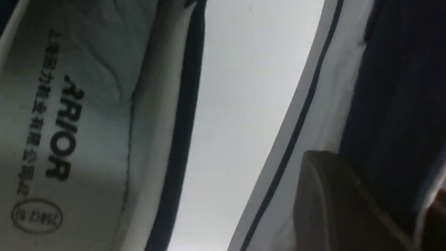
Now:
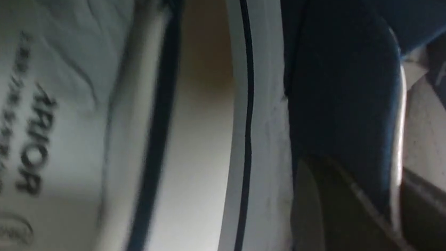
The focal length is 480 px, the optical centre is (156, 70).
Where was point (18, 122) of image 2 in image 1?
[48, 113]
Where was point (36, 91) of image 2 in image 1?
[65, 84]
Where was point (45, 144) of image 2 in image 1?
[73, 133]
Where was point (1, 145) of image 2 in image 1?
[33, 134]
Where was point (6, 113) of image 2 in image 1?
[37, 104]
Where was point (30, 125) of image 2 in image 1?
[59, 115]
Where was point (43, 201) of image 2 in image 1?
[72, 185]
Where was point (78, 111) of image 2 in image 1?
[104, 102]
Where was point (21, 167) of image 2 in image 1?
[51, 154]
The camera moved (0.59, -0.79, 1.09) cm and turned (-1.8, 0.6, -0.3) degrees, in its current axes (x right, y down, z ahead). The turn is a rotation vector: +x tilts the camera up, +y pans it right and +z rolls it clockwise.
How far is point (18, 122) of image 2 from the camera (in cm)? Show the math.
Match in image 1: (48, 113)
Lens distortion: small
Corrected for the turn = (48, 113) rotated by (1.8, -0.6, 0.3) degrees = (43, 97)
Shift in x = 43 − 18 = 25 px
Pixels from centre = 43 − 156 = -113 px
Depth = (focal length × move right − pixels from centre × move ahead) / shift = (480 × 0.59 − (-113) × 1.09) / 25 = (283.2 − (-123.17)) / 25 = 406.37 / 25 = 16.3 cm
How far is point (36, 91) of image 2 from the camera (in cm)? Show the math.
Match in image 1: (65, 84)
Lens distortion: small
Corrected for the turn = (65, 84) rotated by (1.8, -0.6, 0.3) degrees = (60, 68)
Shift in x = 60 − 36 = 24 px
Pixels from centre = 60 − 156 = -96 px
Depth = (focal length × move right − pixels from centre × move ahead) / shift = (480 × 0.59 − (-96) × 1.09) / 24 = (283.2 − (-104.64)) / 24 = 387.84 / 24 = 16.2 cm
